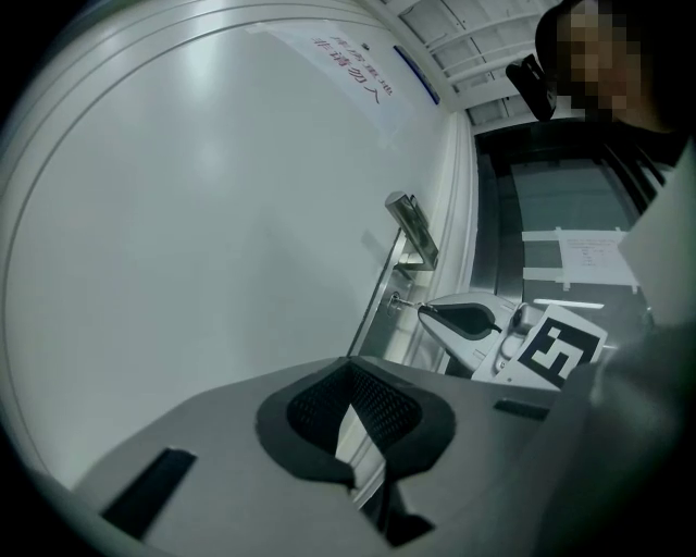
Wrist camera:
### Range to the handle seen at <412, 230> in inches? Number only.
7.1

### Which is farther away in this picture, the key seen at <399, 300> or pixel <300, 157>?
key seen at <399, 300>

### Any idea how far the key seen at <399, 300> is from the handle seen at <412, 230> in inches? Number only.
4.5

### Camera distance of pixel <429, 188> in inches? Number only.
12.9

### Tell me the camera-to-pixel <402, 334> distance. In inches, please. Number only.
10.2

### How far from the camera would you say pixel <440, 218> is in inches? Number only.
12.9

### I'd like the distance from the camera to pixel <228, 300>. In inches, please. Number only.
4.8

